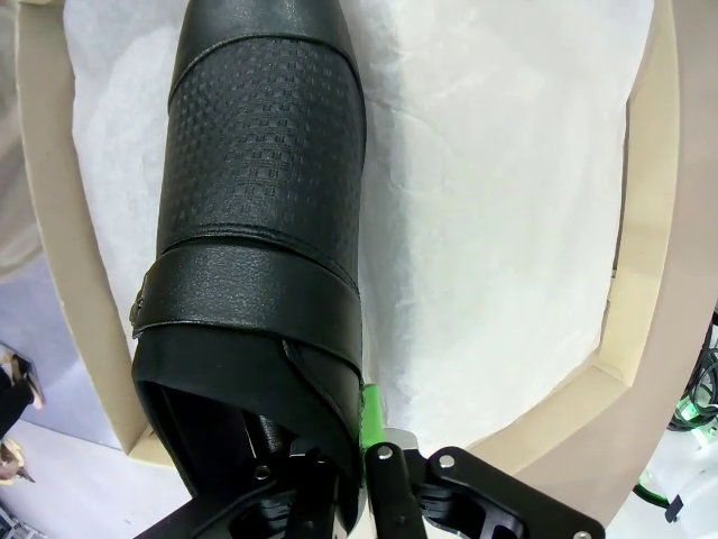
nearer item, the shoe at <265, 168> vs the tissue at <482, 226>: the shoe
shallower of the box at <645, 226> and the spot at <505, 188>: the spot at <505, 188>
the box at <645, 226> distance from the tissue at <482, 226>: 17.1 cm
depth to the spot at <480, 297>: 20.9 cm
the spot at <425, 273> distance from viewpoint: 18.3 cm
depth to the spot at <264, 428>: 11.3 cm
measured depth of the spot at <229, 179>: 9.9 cm
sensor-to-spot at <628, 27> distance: 18.0 cm
